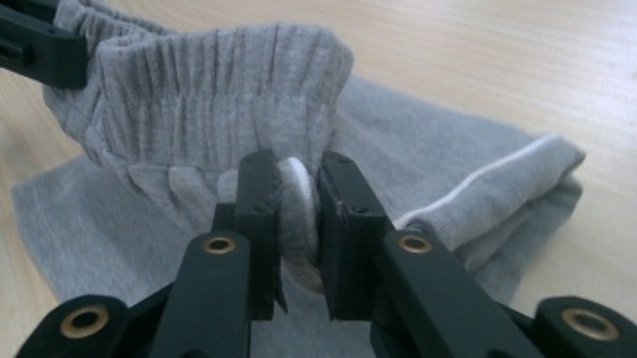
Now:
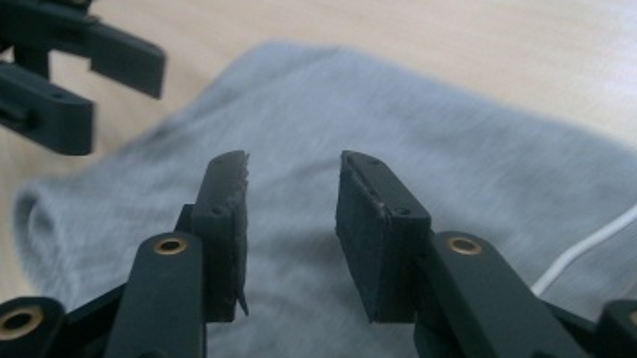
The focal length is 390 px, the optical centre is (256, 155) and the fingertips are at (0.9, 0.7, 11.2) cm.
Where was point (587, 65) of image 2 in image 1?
[518, 83]
